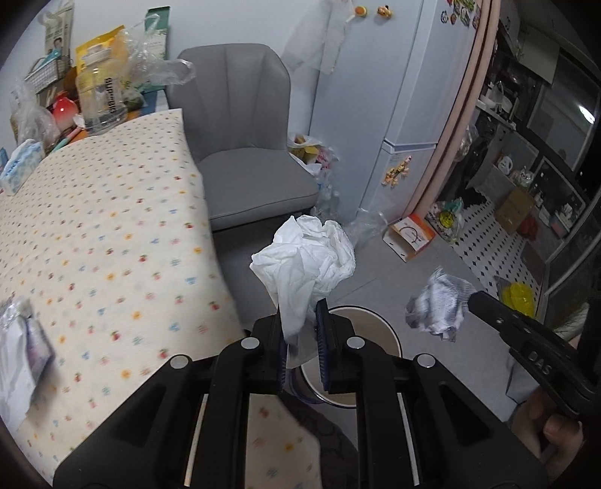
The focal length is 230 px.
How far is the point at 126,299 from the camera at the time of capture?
143 millimetres

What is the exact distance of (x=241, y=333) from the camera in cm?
16.9

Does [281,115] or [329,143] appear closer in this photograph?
[281,115]

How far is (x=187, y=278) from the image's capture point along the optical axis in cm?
16.8

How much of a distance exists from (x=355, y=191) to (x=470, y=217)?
4.517 feet

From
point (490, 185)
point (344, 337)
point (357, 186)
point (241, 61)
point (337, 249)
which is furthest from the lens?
point (490, 185)

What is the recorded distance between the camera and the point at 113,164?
25.7 centimetres

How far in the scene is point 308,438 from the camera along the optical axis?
130 millimetres

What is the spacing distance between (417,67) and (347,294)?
3.210 ft

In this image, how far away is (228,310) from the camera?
0.173 m

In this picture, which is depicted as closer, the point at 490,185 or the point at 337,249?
the point at 337,249

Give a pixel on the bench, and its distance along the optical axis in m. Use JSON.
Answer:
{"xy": [105, 233], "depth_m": 0.178}

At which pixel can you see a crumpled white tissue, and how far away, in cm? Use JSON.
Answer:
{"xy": [306, 260], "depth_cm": 10.3}

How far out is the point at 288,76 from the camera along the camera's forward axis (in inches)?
28.84

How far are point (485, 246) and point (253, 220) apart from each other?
1811 mm

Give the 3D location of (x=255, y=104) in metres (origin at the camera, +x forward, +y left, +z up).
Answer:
(0.798, 0.181, 0.550)

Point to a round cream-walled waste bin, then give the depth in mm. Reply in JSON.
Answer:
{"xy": [379, 320], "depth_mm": 509}

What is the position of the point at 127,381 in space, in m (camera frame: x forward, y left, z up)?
(0.103, 0.120, -0.097)

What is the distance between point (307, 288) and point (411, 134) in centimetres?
95.2

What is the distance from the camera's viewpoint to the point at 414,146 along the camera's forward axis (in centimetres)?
87.2
